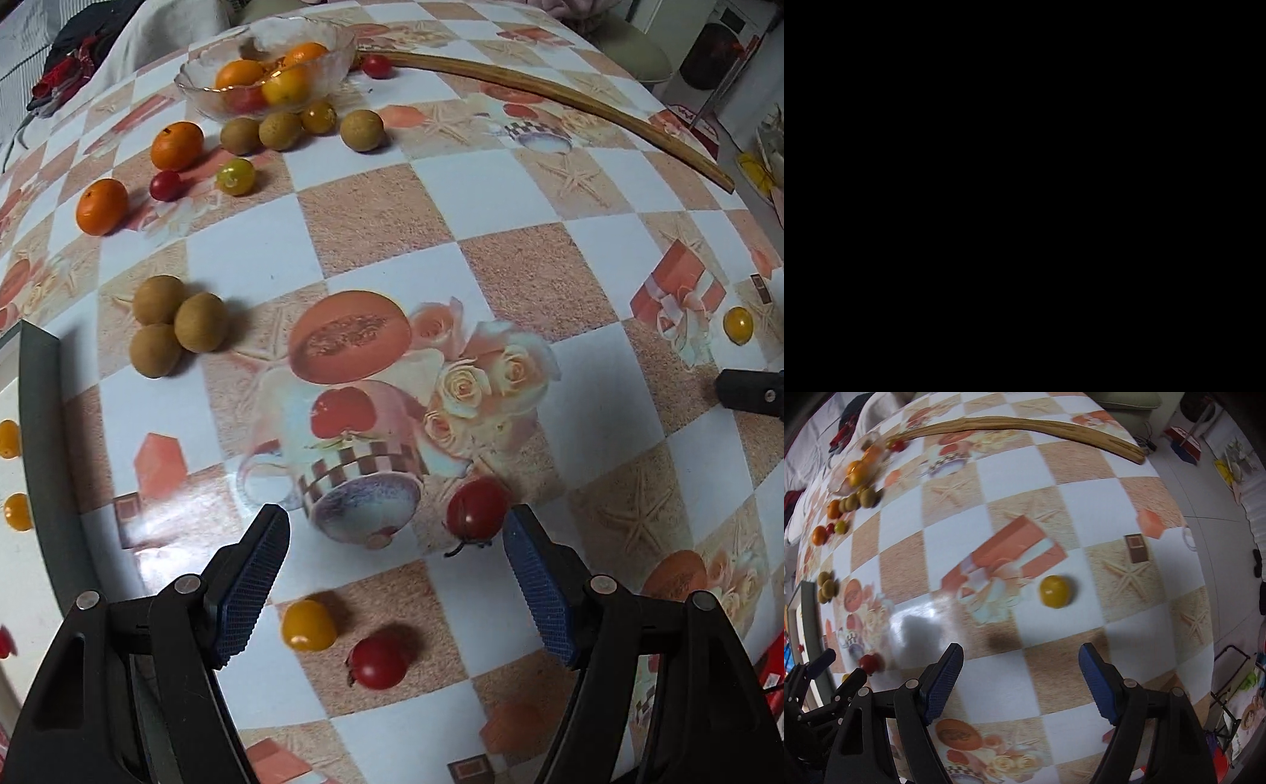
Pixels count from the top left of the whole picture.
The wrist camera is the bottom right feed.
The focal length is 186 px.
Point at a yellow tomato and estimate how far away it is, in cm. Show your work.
Pixel: (1054, 591)
Edge pixels: (1054, 575), (1054, 608)
Size in pixels = 608 - 575 = 33 px
True size ~ 2.3 cm
Distance from the camera = focal length * true size / size in pixels = 186 * 2.3 / 33 = 13.0 cm
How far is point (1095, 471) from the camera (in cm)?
14.1
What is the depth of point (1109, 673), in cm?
7.7
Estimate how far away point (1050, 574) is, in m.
0.141
